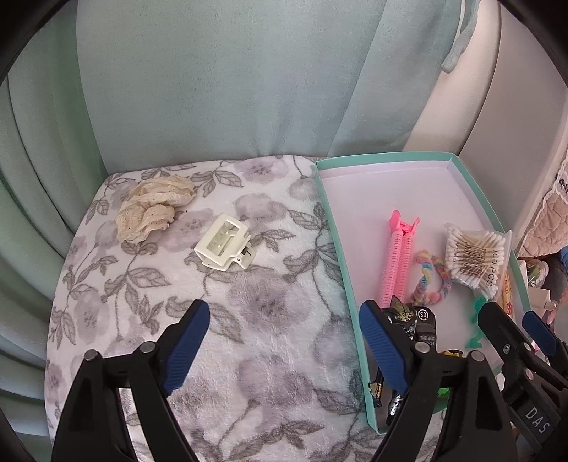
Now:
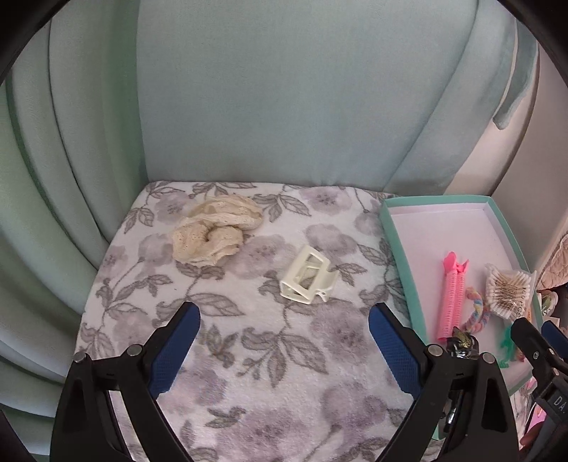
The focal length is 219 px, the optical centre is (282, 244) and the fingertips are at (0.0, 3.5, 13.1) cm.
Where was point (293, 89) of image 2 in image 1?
[211, 68]
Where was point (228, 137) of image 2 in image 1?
[162, 124]
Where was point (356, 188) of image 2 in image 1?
[295, 155]
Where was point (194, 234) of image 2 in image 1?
[135, 216]
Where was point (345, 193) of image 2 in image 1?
[282, 161]
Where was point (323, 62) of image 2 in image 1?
[236, 36]
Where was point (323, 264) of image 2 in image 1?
[239, 231]
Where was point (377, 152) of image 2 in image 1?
[308, 115]
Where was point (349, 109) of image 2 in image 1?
[269, 76]
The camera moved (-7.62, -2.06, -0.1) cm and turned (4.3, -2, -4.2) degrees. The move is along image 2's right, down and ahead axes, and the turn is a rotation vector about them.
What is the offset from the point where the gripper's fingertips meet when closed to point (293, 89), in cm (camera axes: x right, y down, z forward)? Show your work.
Match in image 1: (211, 68)
Lens distortion: too large to triangulate
Depth by eye: about 20.2 cm
Right of the camera: about 1.2 cm
Down from the camera: about -17.6 cm
Offset = (right, down, depth) - fingertips = (1.2, -17.6, 20.2) - (0.0, 3.5, 13.1) = (1.2, -21.1, 7.1) cm
Would the fingertips close on that exact spot? no
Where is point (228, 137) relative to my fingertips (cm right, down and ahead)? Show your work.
Match in image 1: (162, 124)
Lens distortion: too large to triangulate
Depth by eye: about 25.9 cm
Right of the camera: about -7.3 cm
Down from the camera: about -14.2 cm
Offset = (right, down, depth) - fingertips = (-7.3, -14.2, 25.9) - (0.0, 3.5, 13.1) = (-7.3, -17.7, 12.8) cm
Would the fingertips close on that exact spot? no
